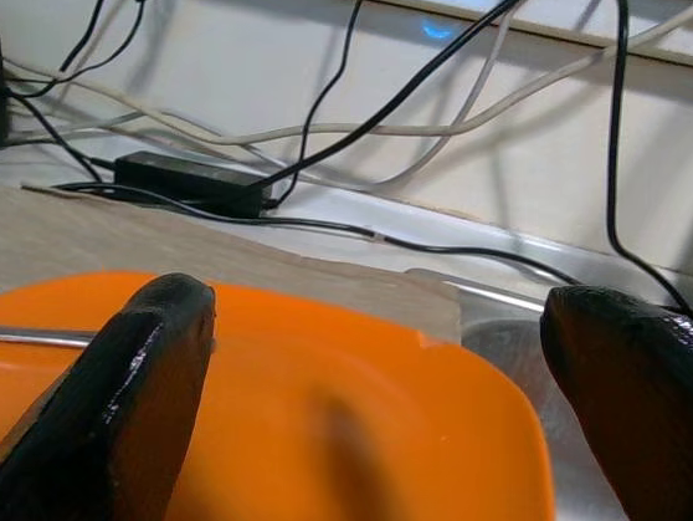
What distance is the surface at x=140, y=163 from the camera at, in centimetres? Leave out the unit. 43.3
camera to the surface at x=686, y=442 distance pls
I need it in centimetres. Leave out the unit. 6.4
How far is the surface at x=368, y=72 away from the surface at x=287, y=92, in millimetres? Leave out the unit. 77
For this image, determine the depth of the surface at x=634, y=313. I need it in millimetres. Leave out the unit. 77
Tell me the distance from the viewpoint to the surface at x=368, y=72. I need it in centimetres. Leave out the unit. 44.0
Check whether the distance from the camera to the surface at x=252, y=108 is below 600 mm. yes
